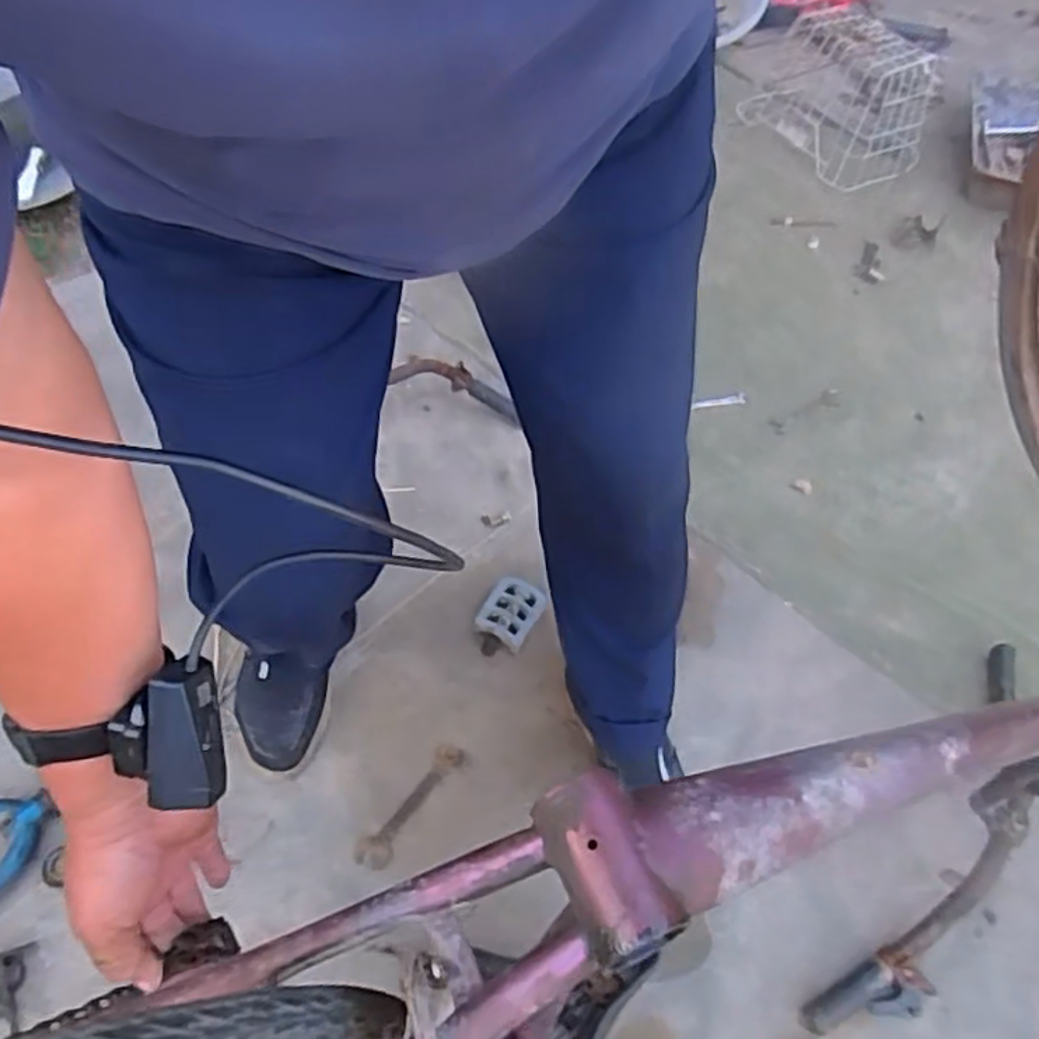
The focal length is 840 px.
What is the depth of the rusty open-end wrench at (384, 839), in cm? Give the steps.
Edges: (462, 749), (362, 865)
Actual span parallel to the image plane ≈ 17.3 cm
Span in the image = √((462 − 362)² + (865 − 749)²) = 153 px
Depth = focal length × actual span ÷ span in the image = 840 × 17.3 ÷ 153 = 95.0 cm
